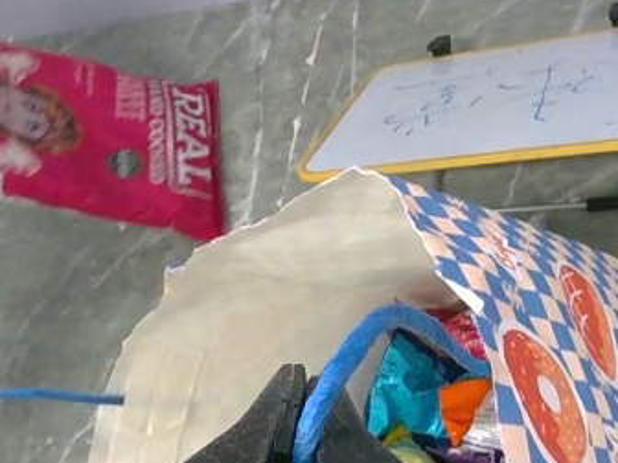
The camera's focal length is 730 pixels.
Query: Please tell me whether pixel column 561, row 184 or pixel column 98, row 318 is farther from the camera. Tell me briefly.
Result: Pixel column 98, row 318 is the more distant one.
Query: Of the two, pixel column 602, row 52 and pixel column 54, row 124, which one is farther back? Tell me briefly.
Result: Pixel column 54, row 124 is further away.
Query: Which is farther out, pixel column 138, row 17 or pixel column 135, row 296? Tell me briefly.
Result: Pixel column 138, row 17 is farther.
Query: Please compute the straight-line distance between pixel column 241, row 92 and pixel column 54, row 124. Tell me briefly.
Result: approx 188 millimeters
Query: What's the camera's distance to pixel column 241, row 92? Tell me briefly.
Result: It's roughly 750 millimeters from the lens.
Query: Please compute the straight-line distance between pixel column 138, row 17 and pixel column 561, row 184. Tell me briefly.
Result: 555 millimeters
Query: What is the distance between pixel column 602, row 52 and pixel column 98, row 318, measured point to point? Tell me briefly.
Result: Approximately 501 millimeters.
